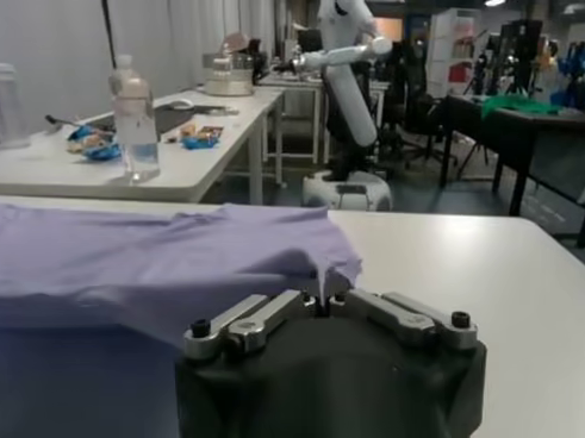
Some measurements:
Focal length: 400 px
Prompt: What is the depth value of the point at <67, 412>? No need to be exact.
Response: The camera is 0.31 meters from the point at <67, 412>.

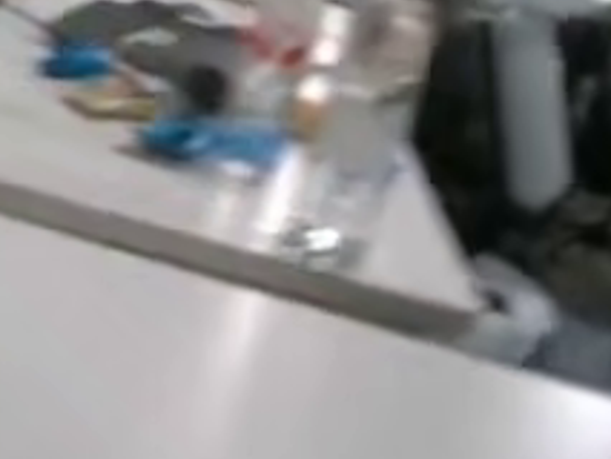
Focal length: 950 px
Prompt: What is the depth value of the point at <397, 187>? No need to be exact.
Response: The camera is 1.01 meters from the point at <397, 187>.

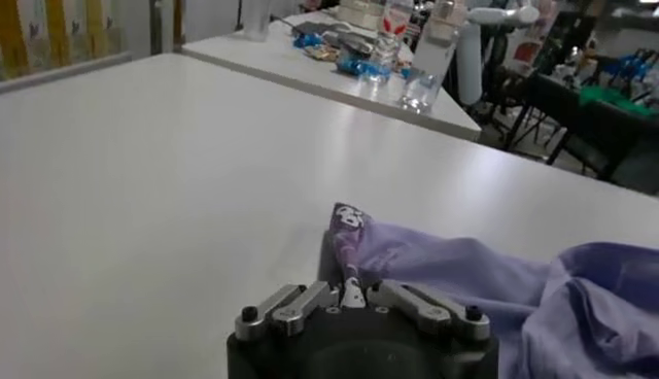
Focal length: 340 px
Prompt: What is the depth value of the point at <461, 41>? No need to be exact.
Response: The camera is 2.01 meters from the point at <461, 41>.

